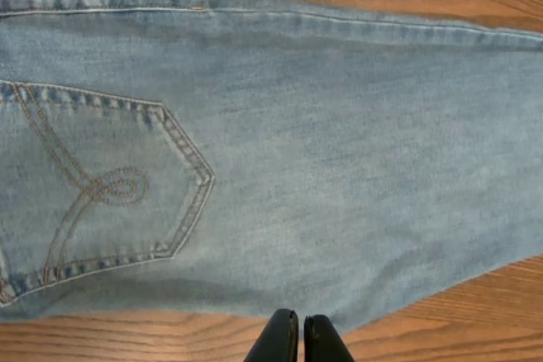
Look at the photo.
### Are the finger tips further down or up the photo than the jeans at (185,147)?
Down

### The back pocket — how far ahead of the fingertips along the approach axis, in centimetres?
18.9

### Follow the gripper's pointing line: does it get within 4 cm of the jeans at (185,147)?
No

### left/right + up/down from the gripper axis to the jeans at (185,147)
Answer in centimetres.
left 8.6 and down 3.6

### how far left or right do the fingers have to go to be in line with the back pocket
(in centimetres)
left 15.4

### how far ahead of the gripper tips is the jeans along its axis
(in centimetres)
21.1

